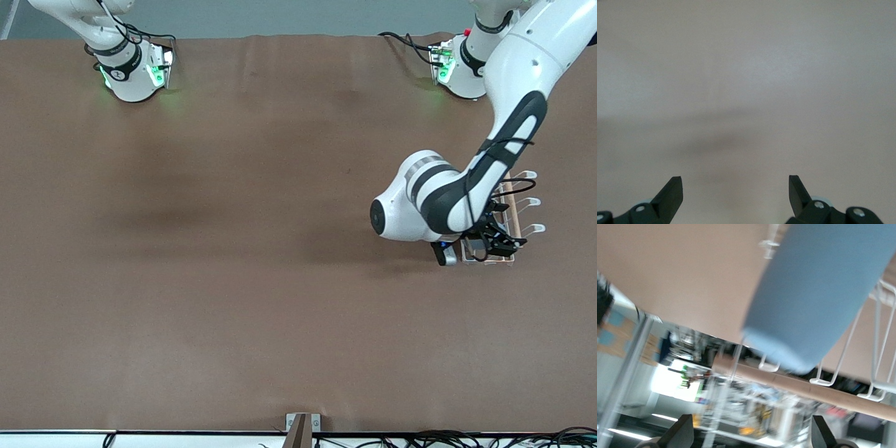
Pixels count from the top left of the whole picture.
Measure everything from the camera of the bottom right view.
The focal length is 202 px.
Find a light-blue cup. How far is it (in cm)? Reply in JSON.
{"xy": [821, 291], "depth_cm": 13.7}
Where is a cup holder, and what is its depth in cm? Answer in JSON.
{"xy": [888, 388], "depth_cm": 14.7}
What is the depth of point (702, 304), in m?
0.551
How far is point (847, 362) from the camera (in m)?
0.683
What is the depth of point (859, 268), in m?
0.143
